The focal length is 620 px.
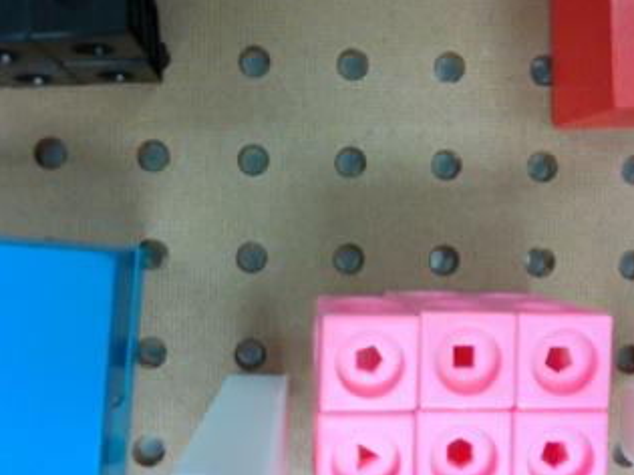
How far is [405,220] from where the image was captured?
162 millimetres

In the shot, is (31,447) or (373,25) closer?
(31,447)

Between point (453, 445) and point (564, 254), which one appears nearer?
point (453, 445)

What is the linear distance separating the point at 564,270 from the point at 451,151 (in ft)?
0.14

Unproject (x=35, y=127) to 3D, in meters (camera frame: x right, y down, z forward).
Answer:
(-0.071, -0.028, 0.157)

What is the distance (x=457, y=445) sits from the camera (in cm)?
12.9

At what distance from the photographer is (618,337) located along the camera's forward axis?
0.547 feet

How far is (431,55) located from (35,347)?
4.62 inches

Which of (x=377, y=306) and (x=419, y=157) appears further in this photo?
(x=419, y=157)

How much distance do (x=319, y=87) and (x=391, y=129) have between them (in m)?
0.02

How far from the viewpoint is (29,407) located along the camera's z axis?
0.13 metres

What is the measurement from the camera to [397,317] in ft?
0.40

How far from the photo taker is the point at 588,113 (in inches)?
5.71

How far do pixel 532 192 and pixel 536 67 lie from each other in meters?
0.03

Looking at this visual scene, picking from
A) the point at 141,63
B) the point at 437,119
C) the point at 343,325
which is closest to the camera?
the point at 343,325

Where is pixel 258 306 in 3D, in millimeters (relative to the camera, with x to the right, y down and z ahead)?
(-15, 18, 161)

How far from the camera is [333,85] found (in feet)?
0.53

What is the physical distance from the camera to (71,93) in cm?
15.7

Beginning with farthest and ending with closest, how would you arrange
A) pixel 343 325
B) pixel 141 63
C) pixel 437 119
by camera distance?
pixel 437 119, pixel 141 63, pixel 343 325

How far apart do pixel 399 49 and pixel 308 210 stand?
0.05 metres

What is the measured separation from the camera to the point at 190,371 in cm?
16.0

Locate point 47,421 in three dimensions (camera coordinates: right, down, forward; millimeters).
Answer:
(-56, 38, 129)
